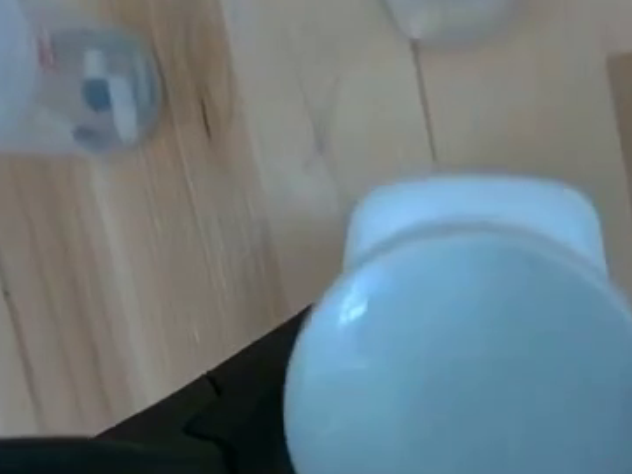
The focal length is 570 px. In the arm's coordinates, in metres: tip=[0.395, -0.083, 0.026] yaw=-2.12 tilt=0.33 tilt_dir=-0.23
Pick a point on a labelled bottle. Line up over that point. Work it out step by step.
Labelled bottle: at (473, 378)
Where the gripper would land: (453, 329)
Offset right in the picture: about 0.003 m
Offset up in the picture: about 0.004 m
Picture right, in the arm's axes = (cos(yaw), sin(yaw)) = (cos(-2.12), sin(-2.12)) = (-0.522, -0.853)
Picture up, in the arm's axes = (-sin(yaw), cos(yaw)) = (0.853, -0.522)
Move = offset right * picture right + offset up * picture up = 0.003 * (-0.522, -0.853) + 0.004 * (0.853, -0.522) = (0.002, -0.005) m
Goal = tip + move = (0.395, -0.083) + (0.002, -0.005) = (0.397, -0.088) m
Length of the move = sqrt(0.002^2 + (-0.005)^2) = 0.005 m
Lined up before the move (within 0.02 m)? 0.005 < 0.02, so yes
